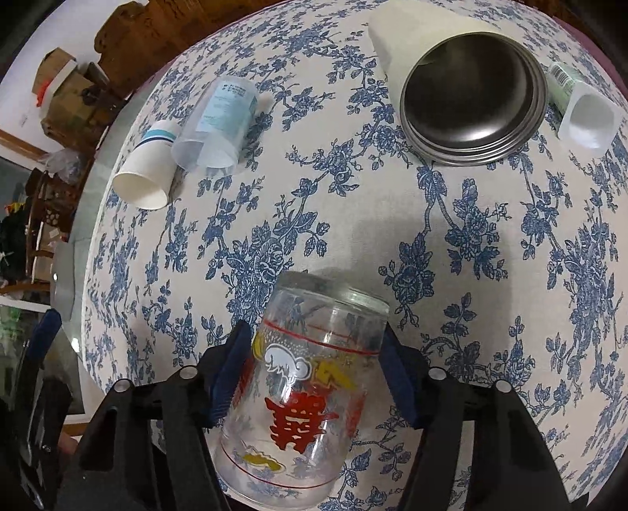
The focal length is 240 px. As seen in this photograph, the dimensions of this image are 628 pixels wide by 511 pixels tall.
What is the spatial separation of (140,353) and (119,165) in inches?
14.96

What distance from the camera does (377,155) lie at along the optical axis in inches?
5.66

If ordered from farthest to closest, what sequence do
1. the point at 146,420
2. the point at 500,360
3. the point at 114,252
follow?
the point at 114,252 > the point at 500,360 > the point at 146,420

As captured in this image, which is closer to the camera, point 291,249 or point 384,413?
point 384,413

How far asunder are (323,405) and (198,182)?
0.697ft

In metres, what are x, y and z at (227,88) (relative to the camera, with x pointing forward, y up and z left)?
(0.150, 0.144, 0.070)

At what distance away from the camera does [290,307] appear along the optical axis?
9.0cm

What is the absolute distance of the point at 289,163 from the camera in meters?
0.168

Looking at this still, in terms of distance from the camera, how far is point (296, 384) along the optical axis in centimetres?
7.8

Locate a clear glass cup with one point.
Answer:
(302, 388)

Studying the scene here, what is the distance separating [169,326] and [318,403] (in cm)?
16.6

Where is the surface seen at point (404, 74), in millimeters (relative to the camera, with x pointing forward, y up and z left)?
(73, 80, -38)

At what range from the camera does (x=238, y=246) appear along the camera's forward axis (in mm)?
170

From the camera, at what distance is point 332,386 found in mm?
79

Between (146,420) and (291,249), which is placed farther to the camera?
(291,249)

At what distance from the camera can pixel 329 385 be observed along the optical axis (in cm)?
7.9

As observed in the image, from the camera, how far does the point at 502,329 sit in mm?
98

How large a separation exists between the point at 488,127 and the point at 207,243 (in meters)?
0.223
